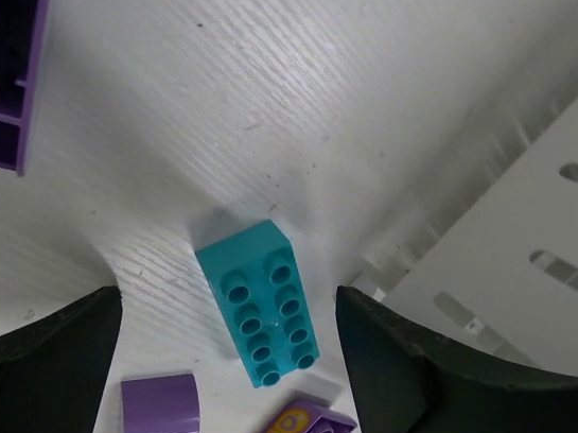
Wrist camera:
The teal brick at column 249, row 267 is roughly 31 millimeters across.
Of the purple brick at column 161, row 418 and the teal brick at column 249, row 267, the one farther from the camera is the purple brick.
